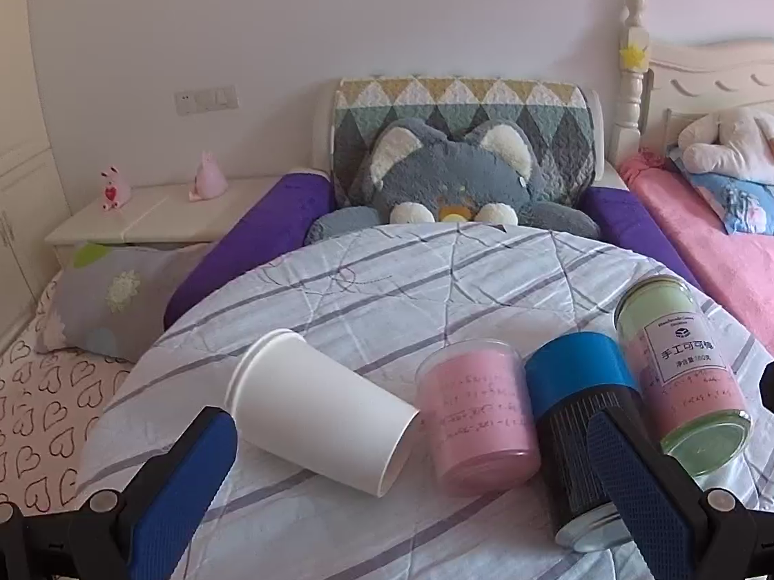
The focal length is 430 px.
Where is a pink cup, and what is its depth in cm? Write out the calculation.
Location: (473, 401)
Edges: (425, 427), (529, 407)
Size in the image = sqrt((529 - 425)**2 + (427 - 407)**2) = 106 px
Real size ~ 5.6 cm
Depth = focal length * real size / size in the image = 430 * 5.6 / 106 = 22.7 cm
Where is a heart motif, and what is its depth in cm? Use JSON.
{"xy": [63, 442], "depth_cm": 67.6}
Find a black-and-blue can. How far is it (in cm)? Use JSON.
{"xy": [577, 376], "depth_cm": 21.2}
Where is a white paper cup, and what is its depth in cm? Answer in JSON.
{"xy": [293, 401], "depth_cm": 20.7}
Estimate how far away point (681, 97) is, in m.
0.97
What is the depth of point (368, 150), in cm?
102.7
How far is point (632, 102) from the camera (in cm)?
100.4
